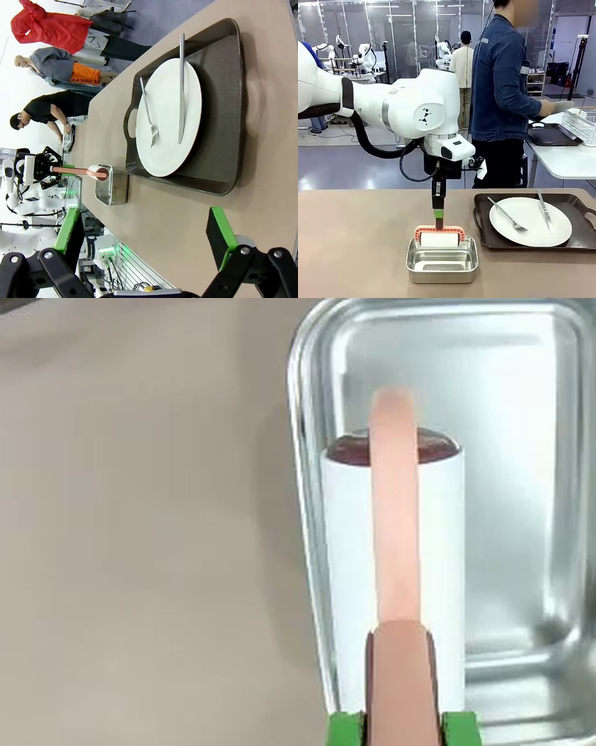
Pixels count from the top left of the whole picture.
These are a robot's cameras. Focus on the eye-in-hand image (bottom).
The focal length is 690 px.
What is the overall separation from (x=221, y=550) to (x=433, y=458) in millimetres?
142

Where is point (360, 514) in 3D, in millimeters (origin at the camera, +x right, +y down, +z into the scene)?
(17, -2, 187)

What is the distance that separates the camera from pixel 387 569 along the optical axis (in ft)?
0.529

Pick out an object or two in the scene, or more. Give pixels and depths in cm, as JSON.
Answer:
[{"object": "lint roller", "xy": [343, 546], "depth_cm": 19.5}]

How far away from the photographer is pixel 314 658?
319mm

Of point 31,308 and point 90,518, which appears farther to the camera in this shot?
point 90,518

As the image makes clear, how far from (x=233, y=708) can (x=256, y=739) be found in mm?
21

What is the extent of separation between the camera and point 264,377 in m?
0.278

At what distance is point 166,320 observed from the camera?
0.898 ft

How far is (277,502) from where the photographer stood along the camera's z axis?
29.5 centimetres

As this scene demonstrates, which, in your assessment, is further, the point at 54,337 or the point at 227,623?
the point at 227,623

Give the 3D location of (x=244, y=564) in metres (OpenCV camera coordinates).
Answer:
(-0.024, 0.018, 0.306)

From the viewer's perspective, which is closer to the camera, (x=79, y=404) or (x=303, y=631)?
(x=79, y=404)

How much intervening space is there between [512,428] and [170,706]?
0.691 ft

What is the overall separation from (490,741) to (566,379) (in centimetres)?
15.3

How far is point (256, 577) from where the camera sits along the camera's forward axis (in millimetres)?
308

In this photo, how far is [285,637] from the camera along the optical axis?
31.7cm

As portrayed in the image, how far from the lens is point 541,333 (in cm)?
25.9
